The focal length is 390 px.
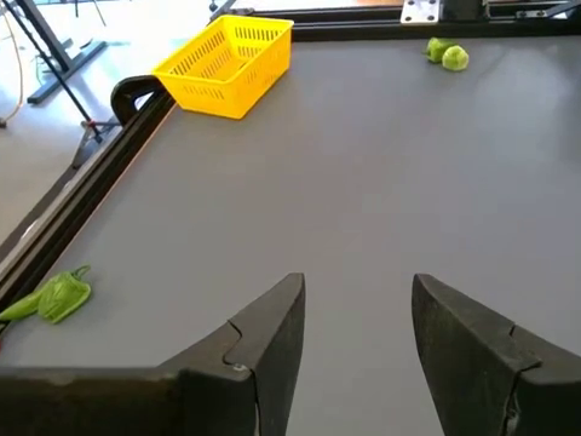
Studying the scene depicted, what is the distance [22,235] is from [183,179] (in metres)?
1.616

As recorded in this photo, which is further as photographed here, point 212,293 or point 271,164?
point 271,164

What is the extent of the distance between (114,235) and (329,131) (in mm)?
235

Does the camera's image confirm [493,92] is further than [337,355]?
Yes

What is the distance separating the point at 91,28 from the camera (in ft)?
9.990

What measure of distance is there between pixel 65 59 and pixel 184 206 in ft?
8.813

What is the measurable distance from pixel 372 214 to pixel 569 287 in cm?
15.5

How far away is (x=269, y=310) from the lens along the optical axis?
0.256 feet

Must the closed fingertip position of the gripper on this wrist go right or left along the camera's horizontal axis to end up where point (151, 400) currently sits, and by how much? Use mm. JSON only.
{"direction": "left", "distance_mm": 33}

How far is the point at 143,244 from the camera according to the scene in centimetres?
36.1

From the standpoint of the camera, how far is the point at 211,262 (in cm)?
33.2

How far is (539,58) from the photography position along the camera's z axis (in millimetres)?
440

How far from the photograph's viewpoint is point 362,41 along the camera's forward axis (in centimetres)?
53.8

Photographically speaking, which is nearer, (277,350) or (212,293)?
(277,350)

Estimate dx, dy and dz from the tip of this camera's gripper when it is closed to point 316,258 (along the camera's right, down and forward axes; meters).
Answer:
(0.001, 0.012, 0.206)

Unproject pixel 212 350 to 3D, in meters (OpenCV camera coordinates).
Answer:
(-0.012, 0.021, 0.064)

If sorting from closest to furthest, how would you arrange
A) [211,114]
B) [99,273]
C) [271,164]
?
[99,273] < [271,164] < [211,114]

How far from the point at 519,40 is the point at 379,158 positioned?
28.1 cm

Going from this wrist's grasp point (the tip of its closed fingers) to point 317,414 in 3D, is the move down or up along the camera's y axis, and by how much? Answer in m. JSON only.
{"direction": "down", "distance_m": 0.100}

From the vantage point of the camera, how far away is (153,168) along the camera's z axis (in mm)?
430

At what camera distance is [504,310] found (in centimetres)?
25.5

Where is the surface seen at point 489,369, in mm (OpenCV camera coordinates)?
(33, 25, 62)

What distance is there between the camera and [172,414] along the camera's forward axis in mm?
36

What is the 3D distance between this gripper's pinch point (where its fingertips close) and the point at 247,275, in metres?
0.216

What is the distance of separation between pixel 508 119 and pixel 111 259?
0.403 metres

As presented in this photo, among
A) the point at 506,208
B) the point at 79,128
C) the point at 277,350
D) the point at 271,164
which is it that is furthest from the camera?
the point at 79,128

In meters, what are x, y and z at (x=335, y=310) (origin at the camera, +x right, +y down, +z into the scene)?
(0.033, 0.067, 0.281)
